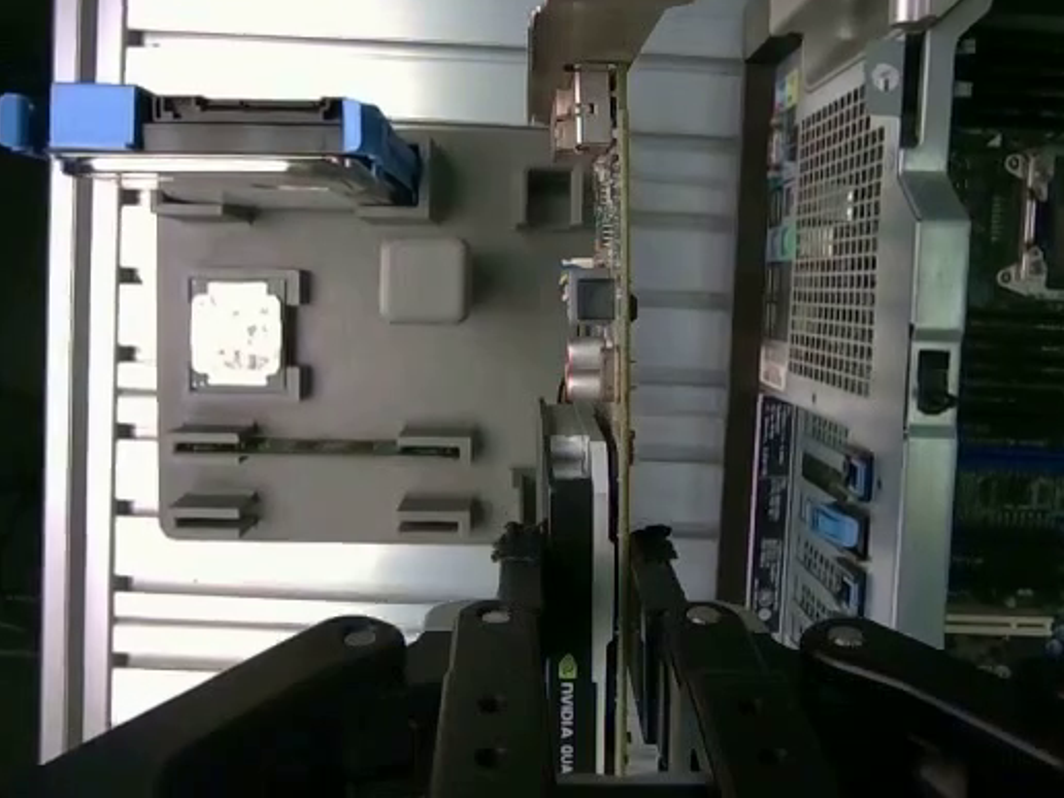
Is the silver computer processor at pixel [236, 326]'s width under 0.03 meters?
no
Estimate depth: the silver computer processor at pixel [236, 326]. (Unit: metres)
approximately 0.394 meters
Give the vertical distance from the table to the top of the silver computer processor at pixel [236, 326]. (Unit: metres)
approximately 0.022 meters
